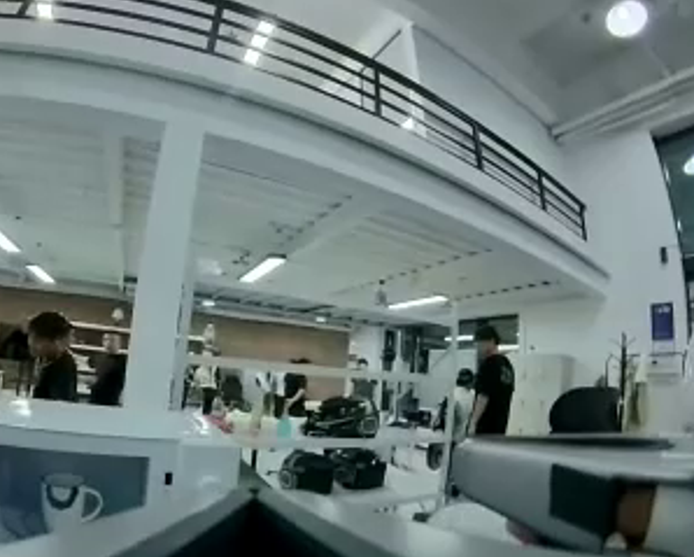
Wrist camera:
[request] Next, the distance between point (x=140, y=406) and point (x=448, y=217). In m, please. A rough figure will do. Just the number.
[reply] 2.40
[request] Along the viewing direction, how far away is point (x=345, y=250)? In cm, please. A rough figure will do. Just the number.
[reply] 419
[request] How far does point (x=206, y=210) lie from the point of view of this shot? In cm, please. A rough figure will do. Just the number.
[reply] 313
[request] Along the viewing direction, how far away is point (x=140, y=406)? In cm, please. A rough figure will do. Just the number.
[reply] 126
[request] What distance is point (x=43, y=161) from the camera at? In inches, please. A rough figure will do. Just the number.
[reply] 81
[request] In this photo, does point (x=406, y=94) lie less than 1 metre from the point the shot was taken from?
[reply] no
